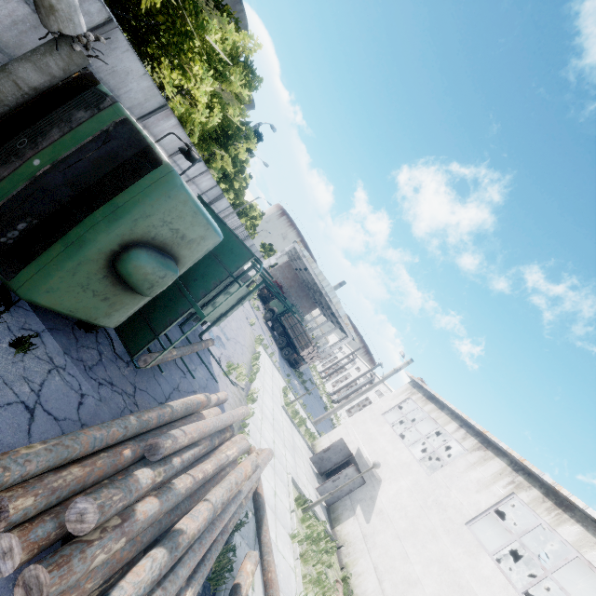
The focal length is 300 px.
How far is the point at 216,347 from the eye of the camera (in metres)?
12.9

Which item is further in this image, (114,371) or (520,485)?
(520,485)

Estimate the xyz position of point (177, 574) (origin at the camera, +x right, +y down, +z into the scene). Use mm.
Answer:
(-1516, 3471, 3746)

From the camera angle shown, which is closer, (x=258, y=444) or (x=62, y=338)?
(x=62, y=338)

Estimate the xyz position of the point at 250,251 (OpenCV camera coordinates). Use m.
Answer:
(-1.04, -1.00, 6.44)

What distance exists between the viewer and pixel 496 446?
492 inches

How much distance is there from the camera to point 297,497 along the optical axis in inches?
439

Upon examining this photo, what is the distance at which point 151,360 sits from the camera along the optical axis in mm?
6492

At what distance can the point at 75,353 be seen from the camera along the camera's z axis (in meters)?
5.36

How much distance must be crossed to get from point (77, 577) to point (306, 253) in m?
32.7

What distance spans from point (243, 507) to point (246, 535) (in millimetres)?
1450

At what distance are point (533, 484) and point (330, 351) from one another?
25999mm

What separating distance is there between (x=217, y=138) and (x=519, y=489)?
2155 centimetres

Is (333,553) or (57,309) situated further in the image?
(333,553)

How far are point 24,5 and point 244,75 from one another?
891 centimetres

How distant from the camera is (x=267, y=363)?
21828 mm

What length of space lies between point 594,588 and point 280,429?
50.7 feet

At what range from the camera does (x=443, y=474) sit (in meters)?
12.7

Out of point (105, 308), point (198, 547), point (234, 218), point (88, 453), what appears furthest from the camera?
point (234, 218)

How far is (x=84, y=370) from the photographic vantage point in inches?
209

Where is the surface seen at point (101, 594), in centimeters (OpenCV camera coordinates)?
(-219, 330, 331)

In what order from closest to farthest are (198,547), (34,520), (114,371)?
(34,520) < (198,547) < (114,371)

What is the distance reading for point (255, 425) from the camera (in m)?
12.0
